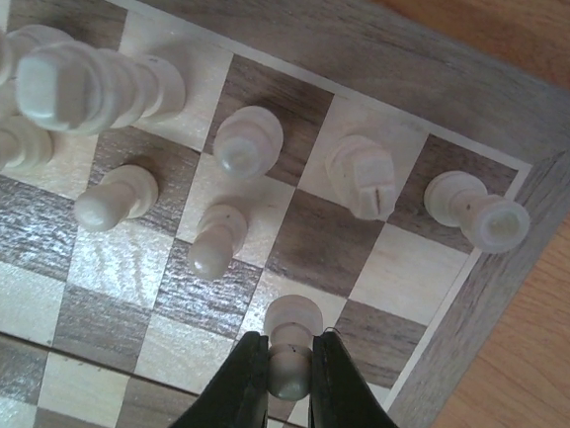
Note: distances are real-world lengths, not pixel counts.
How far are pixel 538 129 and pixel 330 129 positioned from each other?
0.062m

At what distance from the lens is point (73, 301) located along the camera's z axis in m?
0.134

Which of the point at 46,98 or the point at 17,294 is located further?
the point at 17,294

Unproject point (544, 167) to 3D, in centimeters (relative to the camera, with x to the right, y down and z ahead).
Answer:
(7.9, -1.4, 11.7)

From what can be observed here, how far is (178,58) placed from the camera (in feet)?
0.359

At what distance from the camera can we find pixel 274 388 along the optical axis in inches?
3.30

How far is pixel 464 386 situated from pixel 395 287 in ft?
0.272

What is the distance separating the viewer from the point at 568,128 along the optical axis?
0.113 meters

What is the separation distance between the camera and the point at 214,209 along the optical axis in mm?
119

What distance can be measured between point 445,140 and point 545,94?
3.1 centimetres

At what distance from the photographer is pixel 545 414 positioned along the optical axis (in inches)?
7.01

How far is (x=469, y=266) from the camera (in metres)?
0.127

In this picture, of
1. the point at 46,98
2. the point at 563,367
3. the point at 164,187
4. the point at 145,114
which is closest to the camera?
the point at 46,98

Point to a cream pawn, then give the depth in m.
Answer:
[291, 316], 0.100 m

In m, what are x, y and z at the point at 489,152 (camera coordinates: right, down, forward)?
(0.062, -0.018, 0.116)

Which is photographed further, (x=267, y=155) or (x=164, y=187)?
(x=164, y=187)

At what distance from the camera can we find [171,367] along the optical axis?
0.466 ft

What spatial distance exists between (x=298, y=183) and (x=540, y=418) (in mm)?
168
